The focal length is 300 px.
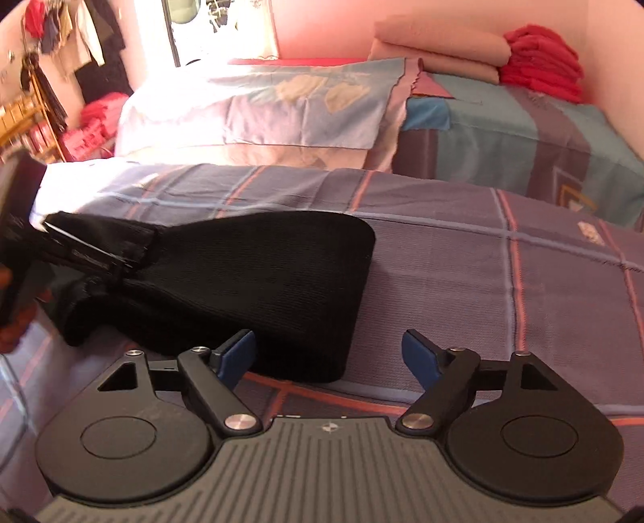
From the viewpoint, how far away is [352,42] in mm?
1054

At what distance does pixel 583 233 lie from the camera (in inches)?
9.47

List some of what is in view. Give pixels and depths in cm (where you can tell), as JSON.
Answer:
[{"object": "pants", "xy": [258, 282], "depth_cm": 18.0}, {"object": "clothes rack", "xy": [40, 81]}, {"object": "folded patterned blanket", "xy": [268, 100], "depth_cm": 71.9}]

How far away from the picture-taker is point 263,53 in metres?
1.218

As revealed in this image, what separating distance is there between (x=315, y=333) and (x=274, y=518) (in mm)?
123

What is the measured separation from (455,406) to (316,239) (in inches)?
5.88

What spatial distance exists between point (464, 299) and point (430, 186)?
15.3cm

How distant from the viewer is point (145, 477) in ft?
0.113

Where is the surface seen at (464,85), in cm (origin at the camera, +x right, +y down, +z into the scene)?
(39.2, -51.6, 70.7)

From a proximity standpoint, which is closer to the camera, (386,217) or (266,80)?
(386,217)

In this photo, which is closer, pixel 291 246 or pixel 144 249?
pixel 291 246

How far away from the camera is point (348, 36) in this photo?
3.424 ft

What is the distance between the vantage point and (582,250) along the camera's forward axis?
223 millimetres

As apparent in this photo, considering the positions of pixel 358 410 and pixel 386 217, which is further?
pixel 386 217

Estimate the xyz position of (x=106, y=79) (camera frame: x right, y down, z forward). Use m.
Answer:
(-1.568, -1.279, 1.367)

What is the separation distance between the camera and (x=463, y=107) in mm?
589

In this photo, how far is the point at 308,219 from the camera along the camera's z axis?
0.213 m

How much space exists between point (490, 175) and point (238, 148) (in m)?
0.685
